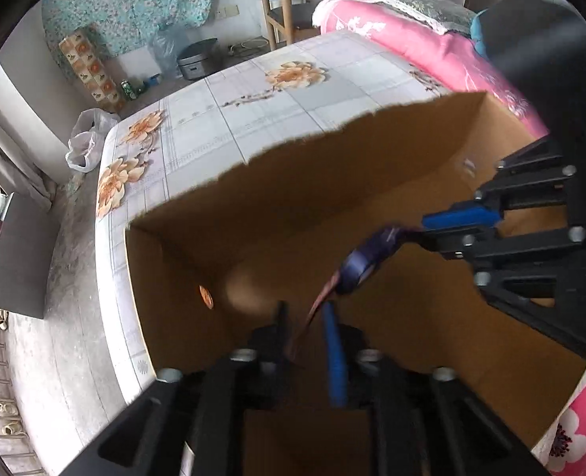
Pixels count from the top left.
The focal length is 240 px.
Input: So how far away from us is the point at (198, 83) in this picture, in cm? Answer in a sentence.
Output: Along the camera's viewing axis, the point at (198, 83) is 36.9cm out.
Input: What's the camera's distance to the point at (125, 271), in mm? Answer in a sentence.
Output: The point at (125, 271) is at a depth of 225mm.
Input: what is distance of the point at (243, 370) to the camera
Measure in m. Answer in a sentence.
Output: The estimated depth of the point at (243, 370) from the camera is 0.070m.
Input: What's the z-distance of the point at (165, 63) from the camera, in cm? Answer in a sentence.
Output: From the lens, the point at (165, 63) is about 111.3cm away.
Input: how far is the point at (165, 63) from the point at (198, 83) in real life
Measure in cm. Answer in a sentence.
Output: The point at (165, 63) lies at a distance from the point at (198, 83) of about 129.8cm.
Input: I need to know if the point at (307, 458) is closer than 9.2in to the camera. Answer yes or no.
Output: Yes
